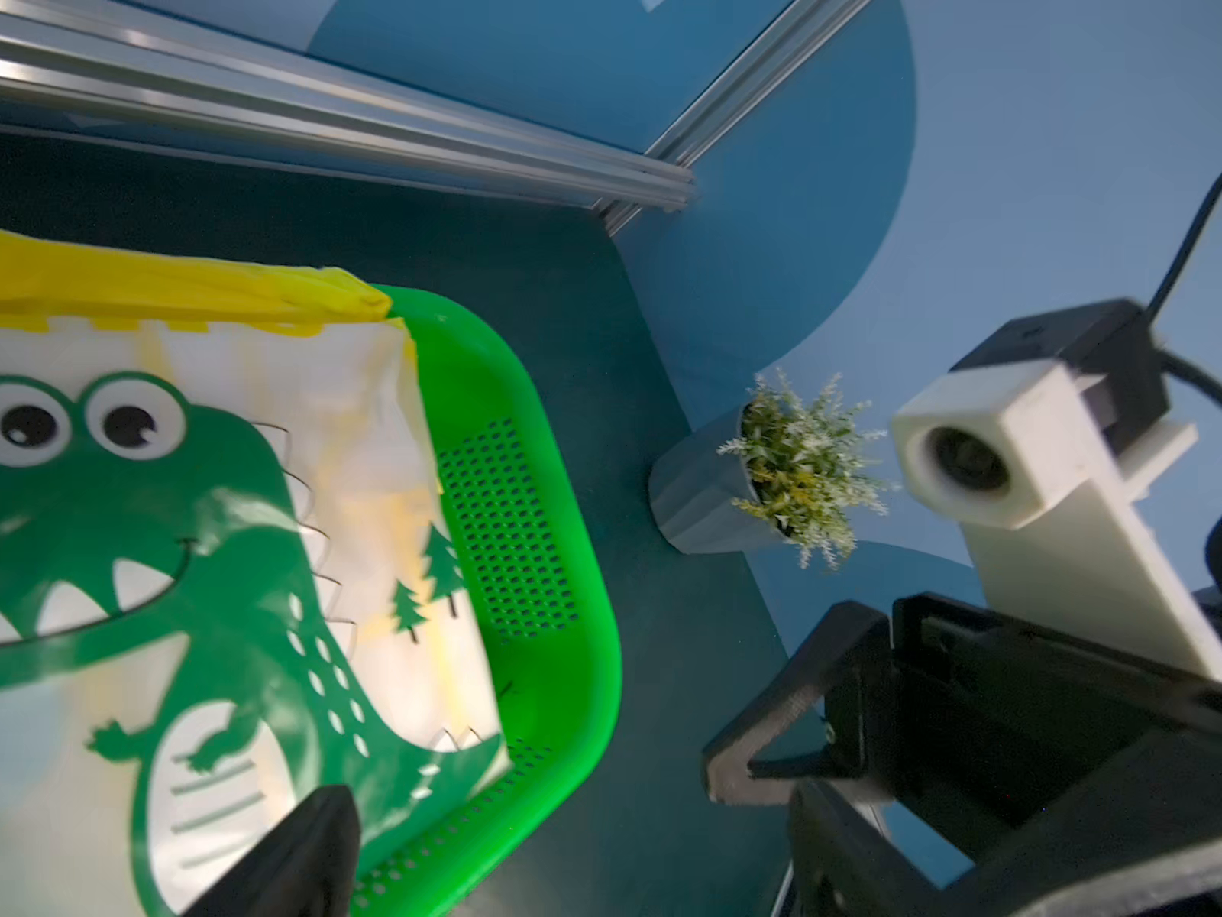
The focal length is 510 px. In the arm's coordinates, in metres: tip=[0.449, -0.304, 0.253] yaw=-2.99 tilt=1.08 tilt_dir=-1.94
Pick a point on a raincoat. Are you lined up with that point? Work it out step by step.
Raincoat: pixel (172, 516)
Going straight down, the gripper lands at: (322, 738)
Gap right in the picture ≈ -0.064 m
Gap up in the picture ≈ 0.066 m
Picture right, in the arm's axes = (cos(yaw), sin(yaw)) = (cos(-2.99), sin(-2.99)) = (-0.989, -0.151)
Picture up, in the arm's axes = (-sin(yaw), cos(yaw)) = (0.151, -0.989)
Move = gap right × picture right + gap up × picture up = -0.064 × (-0.989, -0.151) + 0.066 × (0.151, -0.989) = (0.073, -0.056) m
Target = tip + move = (0.449, -0.304) + (0.073, -0.056) = (0.522, -0.360) m
Length of the move = √(0.073² + (-0.056)²) = 0.092 m
Lined up (within 0.02 m)? 0.092 ≥ 0.02, so no
